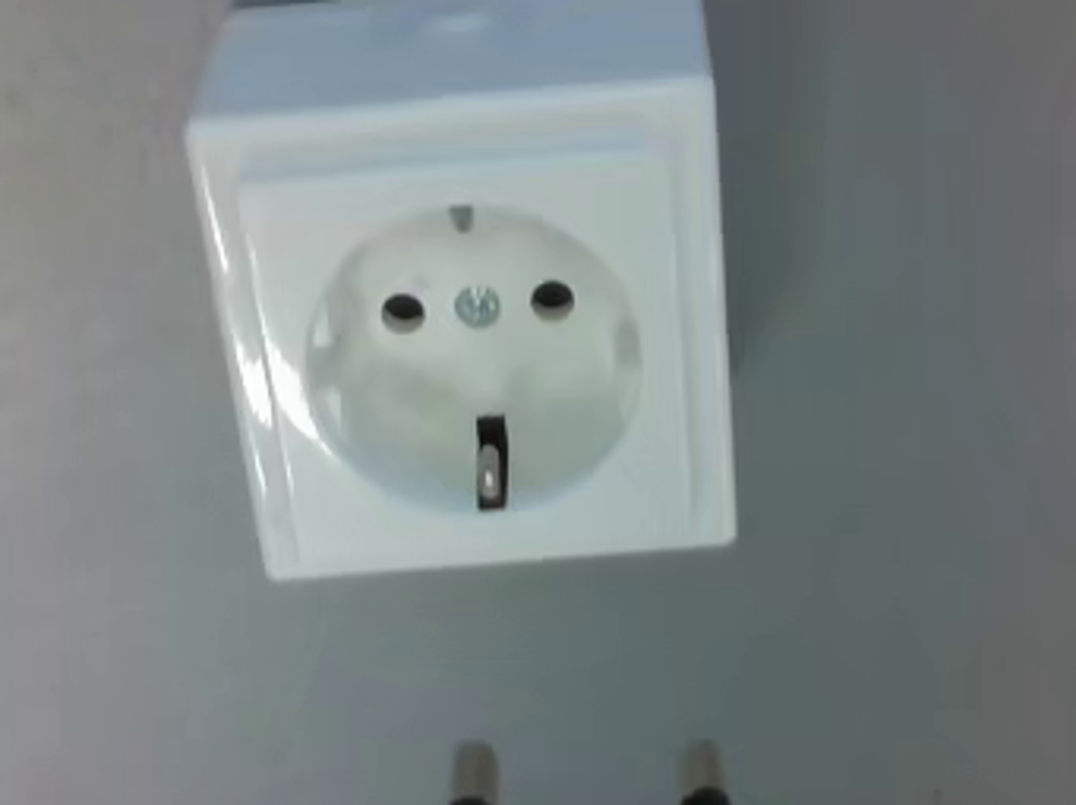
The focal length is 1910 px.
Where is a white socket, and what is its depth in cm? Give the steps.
Location: (462, 184)
Edge pixels: (217, 297), (721, 257)
Size in pixels = √((721 - 217)² + (297 - 257)²) = 506 px
True size ≈ 5.9 cm
Depth = focal length · true size / size in pixels = 1910 · 5.9 / 506 = 22.3 cm
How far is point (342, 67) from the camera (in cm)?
22.9
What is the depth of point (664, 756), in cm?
31.4
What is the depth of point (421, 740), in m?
0.312
